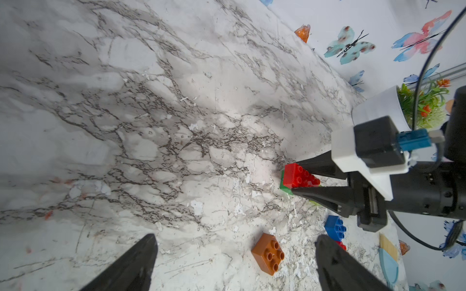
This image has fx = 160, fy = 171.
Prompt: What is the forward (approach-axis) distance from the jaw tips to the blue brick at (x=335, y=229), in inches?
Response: 5.8 in

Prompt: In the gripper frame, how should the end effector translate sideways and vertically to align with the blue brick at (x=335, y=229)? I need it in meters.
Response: right by 0.190 m and down by 0.179 m

